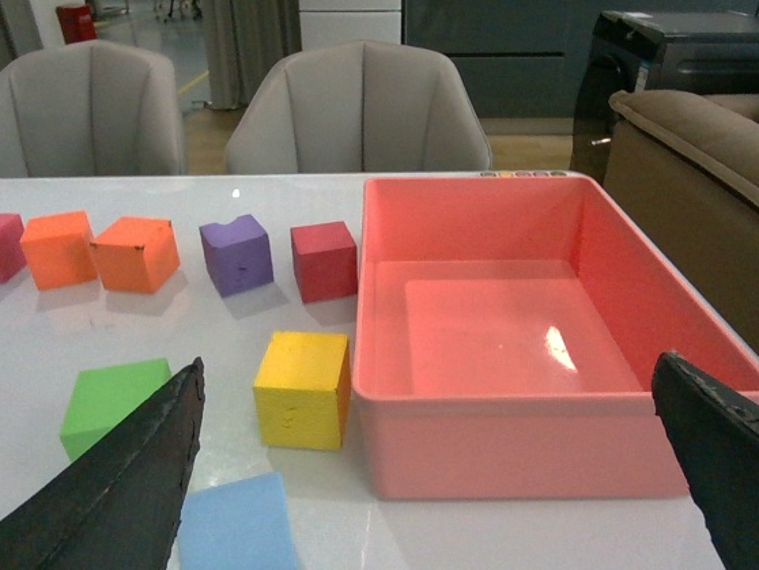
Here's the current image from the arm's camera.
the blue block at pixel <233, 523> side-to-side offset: left 7.9 cm
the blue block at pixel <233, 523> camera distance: 29.5 cm
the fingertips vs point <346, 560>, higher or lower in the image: higher
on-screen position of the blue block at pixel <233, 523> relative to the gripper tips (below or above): below
